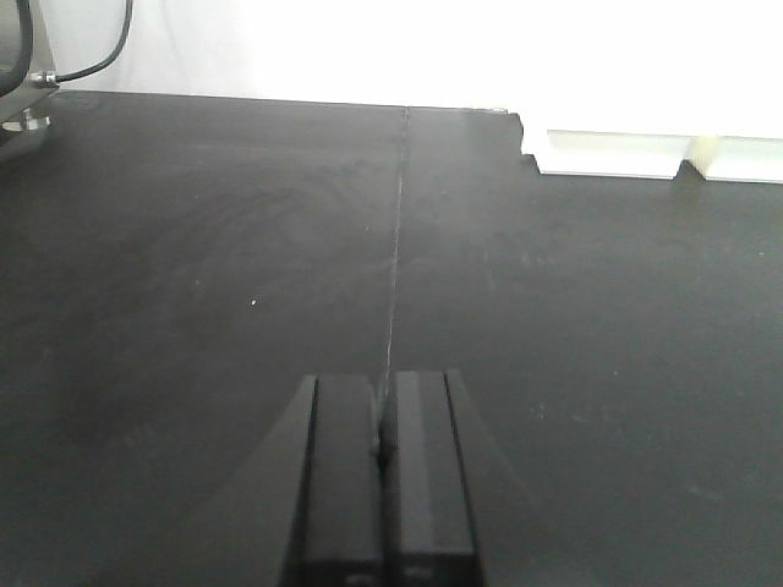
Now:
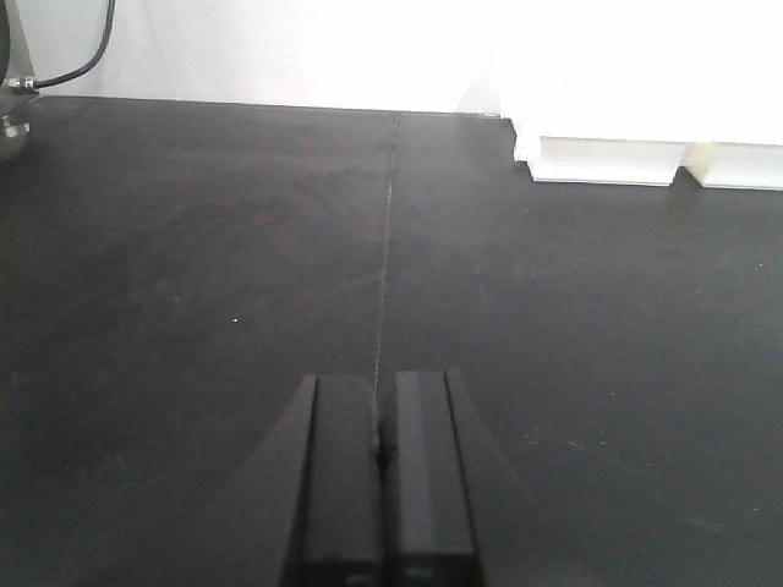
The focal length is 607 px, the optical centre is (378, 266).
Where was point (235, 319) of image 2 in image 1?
[253, 301]
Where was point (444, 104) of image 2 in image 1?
[453, 99]
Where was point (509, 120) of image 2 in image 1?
[517, 115]
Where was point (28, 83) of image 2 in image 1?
[50, 78]
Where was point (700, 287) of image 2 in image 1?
[701, 275]
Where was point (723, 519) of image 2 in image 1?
[719, 487]
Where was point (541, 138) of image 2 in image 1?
[548, 132]
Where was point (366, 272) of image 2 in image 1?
[378, 258]
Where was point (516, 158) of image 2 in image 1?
[524, 151]
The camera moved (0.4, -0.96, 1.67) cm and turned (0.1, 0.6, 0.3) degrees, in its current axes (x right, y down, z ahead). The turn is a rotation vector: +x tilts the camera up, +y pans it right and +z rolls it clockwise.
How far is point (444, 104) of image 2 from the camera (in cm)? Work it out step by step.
Same point in image 1: (453, 99)
Lens distortion: small
Corrected for the turn = (453, 99) rotated by (-0.1, -0.6, -0.3) degrees = (446, 100)
Parallax in y = 100 − 104 = -4 px, too small to triangulate
Depth ≈ 75.3 cm
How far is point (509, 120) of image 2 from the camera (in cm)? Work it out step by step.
Same point in image 1: (517, 115)
Lens distortion: small
Corrected for the turn = (517, 115) rotated by (-0.1, -0.6, -0.3) degrees = (509, 116)
Parallax in y = 116 − 120 = -4 px, too small to triangulate
Depth ≈ 73.0 cm
